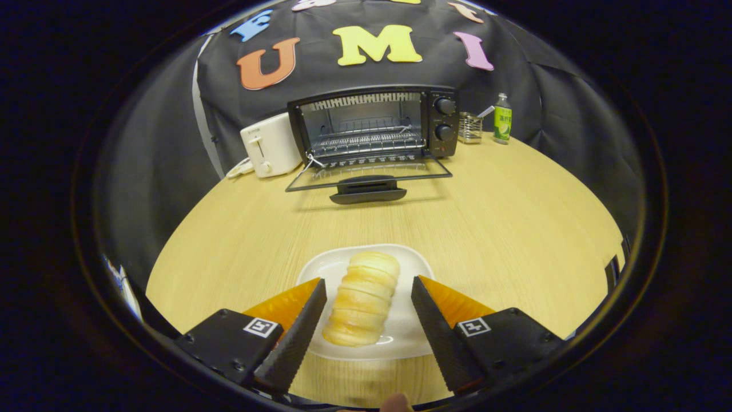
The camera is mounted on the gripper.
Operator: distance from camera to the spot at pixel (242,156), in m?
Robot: The depth is 0.726 meters.
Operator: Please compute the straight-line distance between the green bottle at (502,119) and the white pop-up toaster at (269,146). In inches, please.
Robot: About 25.9 inches, straight-line.
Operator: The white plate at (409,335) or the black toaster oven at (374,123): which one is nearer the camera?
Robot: The nearer one is the white plate.
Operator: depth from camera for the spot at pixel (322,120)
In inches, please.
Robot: Around 16.9 inches.
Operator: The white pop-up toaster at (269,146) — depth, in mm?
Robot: Somewhere near 346 millimeters.
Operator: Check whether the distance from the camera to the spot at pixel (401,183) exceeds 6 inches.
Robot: Yes.
